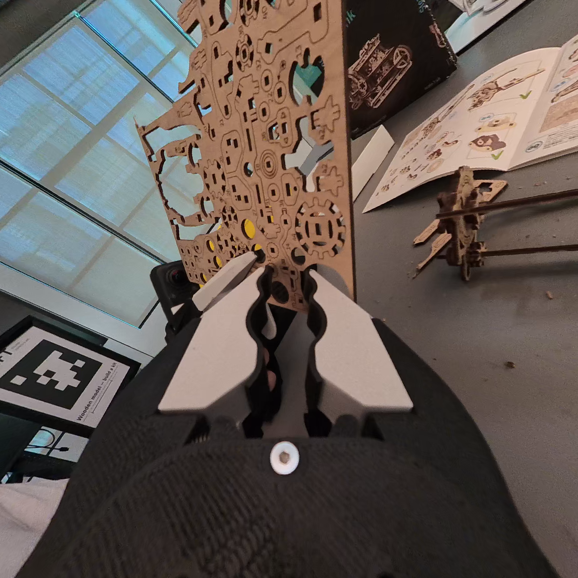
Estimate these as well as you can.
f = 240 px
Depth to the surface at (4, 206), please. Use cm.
208 cm
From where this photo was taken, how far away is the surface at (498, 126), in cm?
20 cm
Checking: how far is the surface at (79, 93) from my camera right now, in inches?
91 in
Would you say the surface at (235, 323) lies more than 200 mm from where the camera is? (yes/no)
No
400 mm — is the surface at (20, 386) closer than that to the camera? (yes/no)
No
